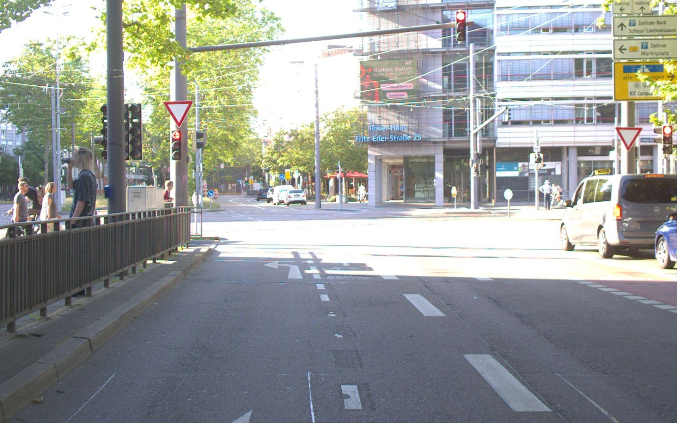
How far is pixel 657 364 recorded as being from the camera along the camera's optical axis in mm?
10697

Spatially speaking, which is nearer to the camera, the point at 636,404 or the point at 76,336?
the point at 636,404

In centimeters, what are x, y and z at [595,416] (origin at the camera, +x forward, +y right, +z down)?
(817, 175, 141)

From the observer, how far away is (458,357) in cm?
1091

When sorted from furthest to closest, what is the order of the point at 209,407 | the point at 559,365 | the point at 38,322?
the point at 38,322
the point at 559,365
the point at 209,407

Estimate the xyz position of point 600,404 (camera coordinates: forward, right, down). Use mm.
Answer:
(8620, 1887, 1395)

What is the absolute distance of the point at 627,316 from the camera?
14.5 m

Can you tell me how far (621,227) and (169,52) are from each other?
10329mm

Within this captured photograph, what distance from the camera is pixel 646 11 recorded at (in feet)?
120

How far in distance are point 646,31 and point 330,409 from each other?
100 ft

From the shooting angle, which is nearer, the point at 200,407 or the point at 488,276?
the point at 200,407

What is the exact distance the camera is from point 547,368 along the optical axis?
405 inches

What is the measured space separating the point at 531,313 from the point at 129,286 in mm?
5575

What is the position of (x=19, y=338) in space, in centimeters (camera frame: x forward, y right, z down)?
(1048, -275, 113)

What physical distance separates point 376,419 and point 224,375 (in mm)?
2136

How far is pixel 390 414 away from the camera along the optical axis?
822cm

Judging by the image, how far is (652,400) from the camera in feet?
29.0

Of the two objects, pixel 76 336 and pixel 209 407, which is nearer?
pixel 209 407

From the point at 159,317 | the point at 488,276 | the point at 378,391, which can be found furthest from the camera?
the point at 488,276

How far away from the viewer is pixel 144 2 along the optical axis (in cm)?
2319

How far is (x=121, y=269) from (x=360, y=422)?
31.1 ft

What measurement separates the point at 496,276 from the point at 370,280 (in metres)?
2.41

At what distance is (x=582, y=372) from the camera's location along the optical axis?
1014 cm
